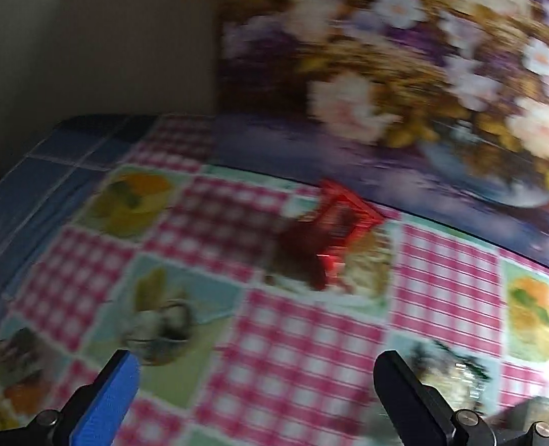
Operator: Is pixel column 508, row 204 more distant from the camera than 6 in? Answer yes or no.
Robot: yes
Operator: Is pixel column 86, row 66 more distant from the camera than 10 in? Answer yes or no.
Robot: yes
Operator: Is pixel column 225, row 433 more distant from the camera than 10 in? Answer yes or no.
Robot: no
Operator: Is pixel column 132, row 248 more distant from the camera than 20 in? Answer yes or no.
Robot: no
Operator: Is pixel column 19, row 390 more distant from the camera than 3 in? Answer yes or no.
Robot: yes
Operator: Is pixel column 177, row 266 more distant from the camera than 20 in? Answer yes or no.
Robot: no
